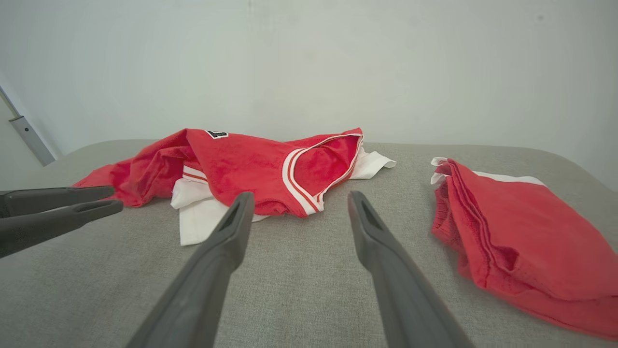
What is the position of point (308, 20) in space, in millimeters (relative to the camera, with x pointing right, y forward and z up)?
(0, 482, 313)

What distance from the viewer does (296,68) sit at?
539 mm

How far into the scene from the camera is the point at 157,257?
0.243 meters

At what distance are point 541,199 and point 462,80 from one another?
333 millimetres

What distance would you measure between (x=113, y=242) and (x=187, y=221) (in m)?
0.084

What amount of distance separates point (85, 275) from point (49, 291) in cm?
3.7

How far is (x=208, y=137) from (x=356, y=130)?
21.8 cm

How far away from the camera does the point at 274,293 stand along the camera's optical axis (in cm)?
20.8

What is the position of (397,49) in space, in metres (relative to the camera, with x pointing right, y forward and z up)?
(0.183, 0.482, 0.253)

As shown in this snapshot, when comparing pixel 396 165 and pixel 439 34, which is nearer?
pixel 396 165

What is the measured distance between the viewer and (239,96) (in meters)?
0.601

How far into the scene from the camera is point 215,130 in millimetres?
667

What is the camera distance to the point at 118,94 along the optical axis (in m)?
0.664

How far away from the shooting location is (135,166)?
0.291m

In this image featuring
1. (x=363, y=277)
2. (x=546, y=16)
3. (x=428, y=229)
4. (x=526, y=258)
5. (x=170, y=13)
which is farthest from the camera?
(x=170, y=13)

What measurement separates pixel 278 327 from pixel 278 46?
0.524m

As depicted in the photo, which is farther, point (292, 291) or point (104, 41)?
point (104, 41)

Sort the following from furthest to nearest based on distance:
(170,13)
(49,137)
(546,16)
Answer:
(49,137) → (170,13) → (546,16)

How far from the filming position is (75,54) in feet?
2.036

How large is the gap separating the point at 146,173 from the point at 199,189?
6.4cm

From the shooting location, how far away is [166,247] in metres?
0.251

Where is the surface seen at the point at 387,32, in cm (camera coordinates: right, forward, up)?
(16.0, 46.9, 28.0)

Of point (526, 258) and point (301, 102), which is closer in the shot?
point (526, 258)
